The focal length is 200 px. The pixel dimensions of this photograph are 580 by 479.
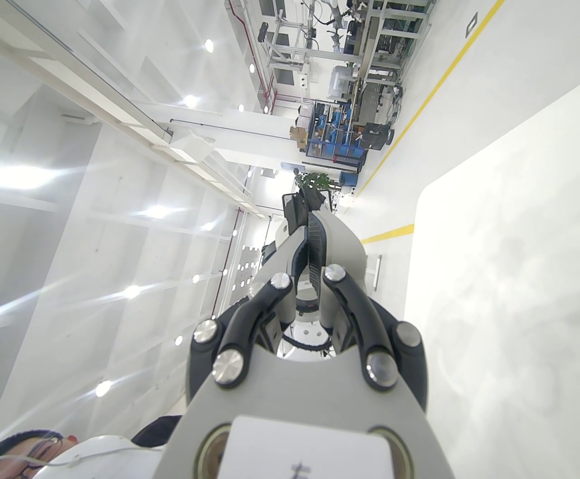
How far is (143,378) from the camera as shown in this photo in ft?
16.553

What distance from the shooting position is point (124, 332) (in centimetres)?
457.1

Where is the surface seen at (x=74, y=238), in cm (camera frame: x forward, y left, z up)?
(381.0, 440.0, -26.7)

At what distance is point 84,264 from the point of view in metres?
3.946

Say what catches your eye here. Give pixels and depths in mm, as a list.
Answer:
- desk (499,271): 299 mm

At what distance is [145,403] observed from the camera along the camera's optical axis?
5108 mm

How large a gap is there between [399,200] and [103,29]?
5.772 meters

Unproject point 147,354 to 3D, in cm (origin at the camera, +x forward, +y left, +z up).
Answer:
(508.6, 404.1, -328.8)

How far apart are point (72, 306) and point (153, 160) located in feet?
11.440

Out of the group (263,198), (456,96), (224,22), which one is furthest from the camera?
(263,198)

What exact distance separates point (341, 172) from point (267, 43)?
10.832 ft

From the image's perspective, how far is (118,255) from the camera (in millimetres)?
4470

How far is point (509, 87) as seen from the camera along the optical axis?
3.887ft

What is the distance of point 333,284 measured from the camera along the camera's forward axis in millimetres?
83

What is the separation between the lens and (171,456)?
45 millimetres

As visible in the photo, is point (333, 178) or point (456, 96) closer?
point (456, 96)

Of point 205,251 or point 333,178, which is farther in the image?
point 205,251

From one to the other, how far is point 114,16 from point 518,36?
18.736 ft
